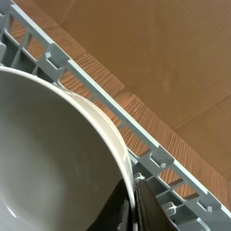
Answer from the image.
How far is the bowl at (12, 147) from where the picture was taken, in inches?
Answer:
5.5 inches.
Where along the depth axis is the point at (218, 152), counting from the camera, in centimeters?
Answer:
50.1 centimeters.
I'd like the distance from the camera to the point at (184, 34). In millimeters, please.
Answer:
396 millimeters.
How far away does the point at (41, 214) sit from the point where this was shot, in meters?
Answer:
0.140 meters.
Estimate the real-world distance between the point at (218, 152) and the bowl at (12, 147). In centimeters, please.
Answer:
48.9 centimeters.
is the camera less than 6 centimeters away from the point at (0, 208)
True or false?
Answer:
False.
